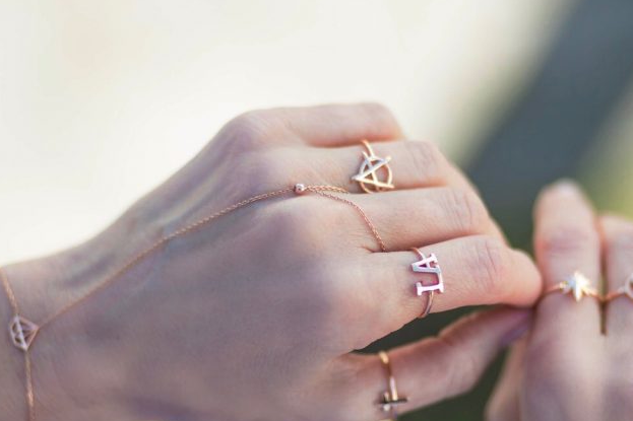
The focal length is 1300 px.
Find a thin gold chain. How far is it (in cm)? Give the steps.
Position in the image: (34, 328)
Edges: (12, 341), (339, 188)
Size in pixels = √((339 − 12)² + (341 − 188)²) = 361 px
Real size ≈ 10.6 cm
Depth = focal length × real size ÷ size in pixels = 1300 × 10.6 ÷ 361 = 38.2 cm
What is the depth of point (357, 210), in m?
0.37
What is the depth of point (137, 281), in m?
0.38
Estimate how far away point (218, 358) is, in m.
0.37
